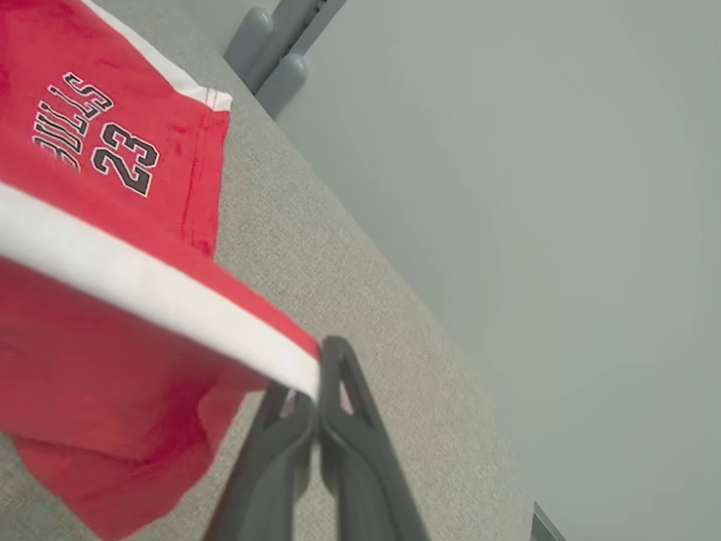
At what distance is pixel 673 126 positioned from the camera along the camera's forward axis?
0.504 m

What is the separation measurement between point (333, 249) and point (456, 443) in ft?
0.538

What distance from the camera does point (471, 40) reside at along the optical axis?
54.1cm

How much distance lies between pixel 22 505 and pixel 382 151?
1.876ft

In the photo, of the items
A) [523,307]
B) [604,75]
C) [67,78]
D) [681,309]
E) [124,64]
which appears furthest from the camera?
[523,307]

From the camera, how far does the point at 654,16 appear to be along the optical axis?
1.533ft

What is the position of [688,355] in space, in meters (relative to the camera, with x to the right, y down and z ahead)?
(0.395, 0.104, 0.613)

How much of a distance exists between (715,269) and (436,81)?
0.366 metres

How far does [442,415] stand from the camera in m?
0.347

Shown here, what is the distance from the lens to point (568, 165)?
56.3cm

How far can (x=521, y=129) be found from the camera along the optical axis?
56.5 cm

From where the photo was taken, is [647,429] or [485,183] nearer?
[485,183]

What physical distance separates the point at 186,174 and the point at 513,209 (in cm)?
44.5

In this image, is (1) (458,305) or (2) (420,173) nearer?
(2) (420,173)

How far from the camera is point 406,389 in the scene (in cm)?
33.0

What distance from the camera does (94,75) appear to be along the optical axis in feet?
0.826

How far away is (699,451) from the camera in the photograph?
0.675m

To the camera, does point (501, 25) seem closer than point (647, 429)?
Yes

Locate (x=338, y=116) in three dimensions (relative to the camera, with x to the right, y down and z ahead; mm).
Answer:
(-31, -202, 655)

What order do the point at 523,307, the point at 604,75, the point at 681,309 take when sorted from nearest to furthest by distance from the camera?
the point at 604,75 → the point at 681,309 → the point at 523,307

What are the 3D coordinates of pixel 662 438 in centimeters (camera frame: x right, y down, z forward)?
(41.8, 23.4, 69.2)

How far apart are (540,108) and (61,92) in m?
0.469

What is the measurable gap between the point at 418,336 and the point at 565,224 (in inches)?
12.58
